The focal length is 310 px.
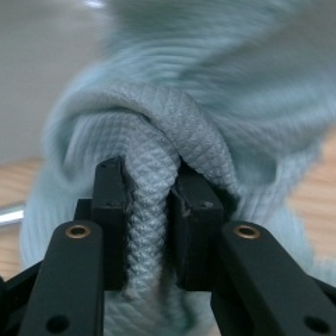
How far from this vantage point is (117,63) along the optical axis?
101mm

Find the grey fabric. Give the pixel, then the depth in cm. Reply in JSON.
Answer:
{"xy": [195, 117], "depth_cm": 8.9}

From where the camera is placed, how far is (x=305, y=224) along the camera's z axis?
0.429 ft

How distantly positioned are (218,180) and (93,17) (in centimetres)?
16.8

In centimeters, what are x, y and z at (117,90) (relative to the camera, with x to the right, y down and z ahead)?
(-1.5, -2.3, 8.7)

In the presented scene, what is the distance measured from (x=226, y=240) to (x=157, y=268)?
0.068 ft

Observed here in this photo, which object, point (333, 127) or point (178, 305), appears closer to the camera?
point (178, 305)

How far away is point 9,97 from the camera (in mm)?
158

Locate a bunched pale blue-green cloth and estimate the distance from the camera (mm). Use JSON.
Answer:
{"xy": [244, 84], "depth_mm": 102}

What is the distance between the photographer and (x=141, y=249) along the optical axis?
3.12 inches

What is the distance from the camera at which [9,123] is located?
0.485ft

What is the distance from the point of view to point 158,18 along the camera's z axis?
0.104 metres

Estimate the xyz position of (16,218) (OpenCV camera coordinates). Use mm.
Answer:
(-64, 22, 120)

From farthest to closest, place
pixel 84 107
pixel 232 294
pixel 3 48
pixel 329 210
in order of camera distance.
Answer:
pixel 3 48
pixel 329 210
pixel 84 107
pixel 232 294

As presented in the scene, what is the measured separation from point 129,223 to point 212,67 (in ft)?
0.182

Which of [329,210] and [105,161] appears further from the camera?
[329,210]

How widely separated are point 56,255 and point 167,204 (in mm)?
36

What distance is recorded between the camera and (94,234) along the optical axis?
66 mm

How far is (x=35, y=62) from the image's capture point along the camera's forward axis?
176mm
